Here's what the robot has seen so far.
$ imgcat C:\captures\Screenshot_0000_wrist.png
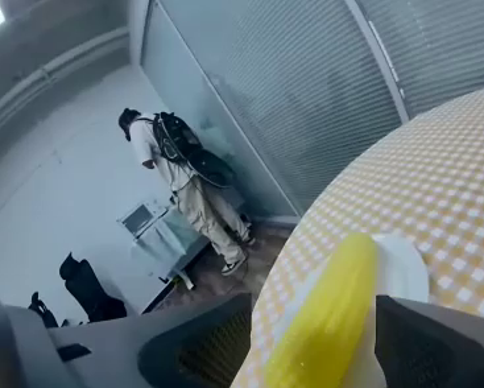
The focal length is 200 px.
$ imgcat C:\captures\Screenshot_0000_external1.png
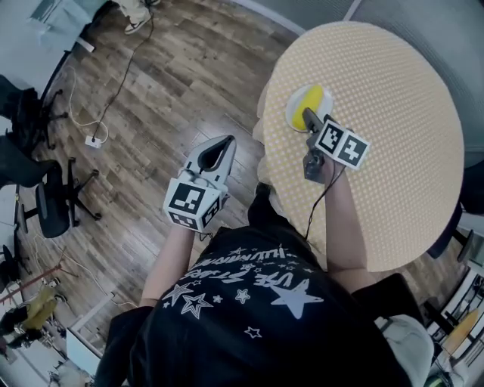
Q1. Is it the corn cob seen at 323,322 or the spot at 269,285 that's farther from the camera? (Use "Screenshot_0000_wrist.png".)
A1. spot at 269,285

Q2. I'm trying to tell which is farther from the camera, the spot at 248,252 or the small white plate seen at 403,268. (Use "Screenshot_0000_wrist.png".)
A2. spot at 248,252

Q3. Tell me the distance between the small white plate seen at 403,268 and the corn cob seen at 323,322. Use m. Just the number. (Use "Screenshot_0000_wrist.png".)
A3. 0.085

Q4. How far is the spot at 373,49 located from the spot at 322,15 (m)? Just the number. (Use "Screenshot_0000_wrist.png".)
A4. 0.252

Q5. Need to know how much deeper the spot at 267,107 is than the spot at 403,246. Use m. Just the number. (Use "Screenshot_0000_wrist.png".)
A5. 1.021

